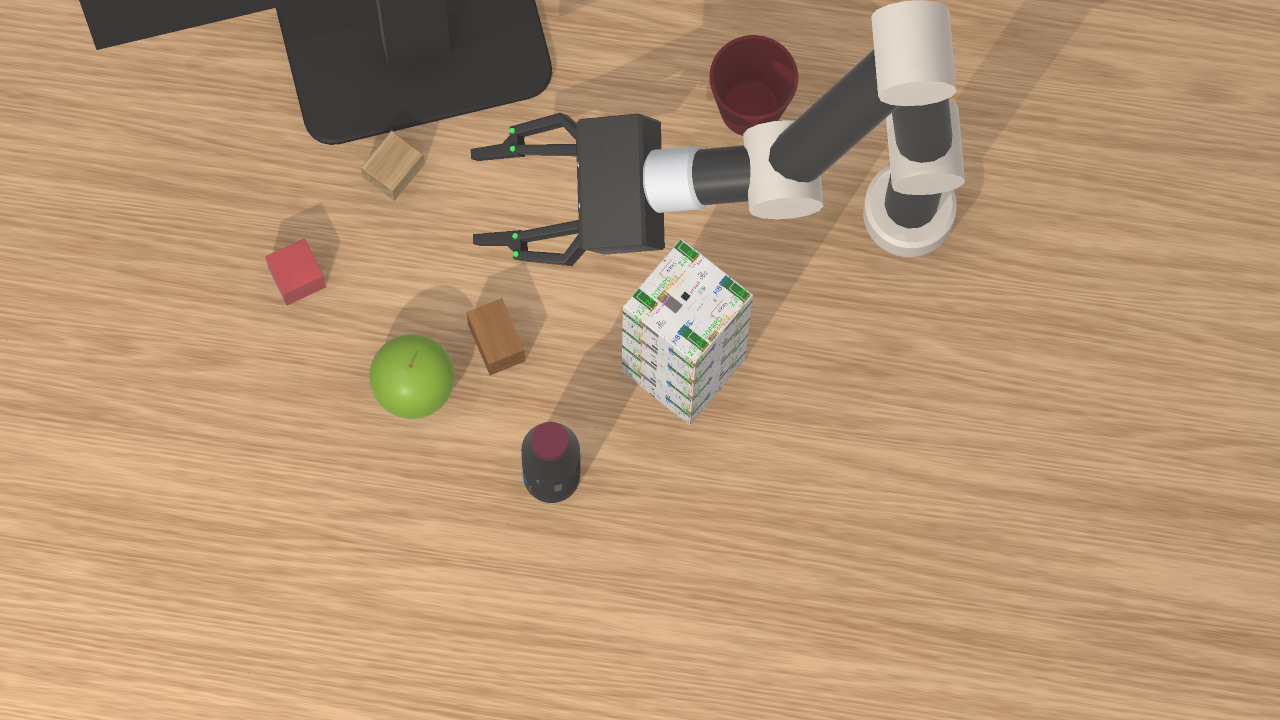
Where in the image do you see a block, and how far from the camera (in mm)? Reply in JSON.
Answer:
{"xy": [392, 165], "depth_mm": 3639}

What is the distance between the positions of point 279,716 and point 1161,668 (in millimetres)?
738

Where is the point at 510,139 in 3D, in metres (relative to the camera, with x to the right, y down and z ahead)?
(-0.107, -0.182, 3.514)

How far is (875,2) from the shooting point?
12.186 ft

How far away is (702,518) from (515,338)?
0.219 metres

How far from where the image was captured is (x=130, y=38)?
3532mm

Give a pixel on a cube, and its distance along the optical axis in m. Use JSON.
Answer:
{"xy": [295, 271], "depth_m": 3.608}

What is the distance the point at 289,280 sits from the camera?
3606 millimetres

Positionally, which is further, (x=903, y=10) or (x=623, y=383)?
(x=623, y=383)

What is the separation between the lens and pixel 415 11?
356.5cm

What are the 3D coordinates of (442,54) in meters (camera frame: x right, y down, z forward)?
(-0.171, -0.264, 3.686)

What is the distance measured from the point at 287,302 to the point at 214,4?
27.8 centimetres

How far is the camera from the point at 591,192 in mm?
3465

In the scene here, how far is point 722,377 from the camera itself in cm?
358.9

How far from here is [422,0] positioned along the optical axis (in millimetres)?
3543

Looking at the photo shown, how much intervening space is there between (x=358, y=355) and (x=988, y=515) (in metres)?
0.552

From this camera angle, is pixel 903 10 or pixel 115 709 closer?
pixel 903 10

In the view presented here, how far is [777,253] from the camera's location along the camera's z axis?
3.655 meters

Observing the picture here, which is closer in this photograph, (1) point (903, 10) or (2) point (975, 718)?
(1) point (903, 10)
